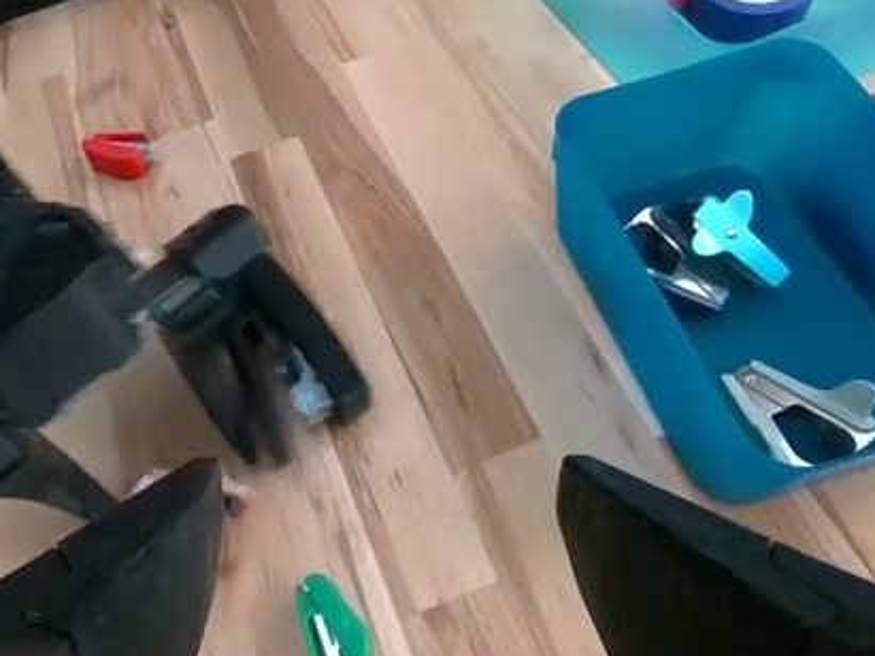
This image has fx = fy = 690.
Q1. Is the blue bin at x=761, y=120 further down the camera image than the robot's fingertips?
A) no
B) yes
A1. A)

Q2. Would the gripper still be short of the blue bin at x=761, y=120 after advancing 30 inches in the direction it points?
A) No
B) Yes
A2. A)

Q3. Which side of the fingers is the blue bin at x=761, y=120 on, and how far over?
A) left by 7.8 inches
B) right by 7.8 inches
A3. B)

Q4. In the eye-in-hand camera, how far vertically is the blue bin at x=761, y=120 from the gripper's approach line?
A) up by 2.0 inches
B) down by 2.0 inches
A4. A)

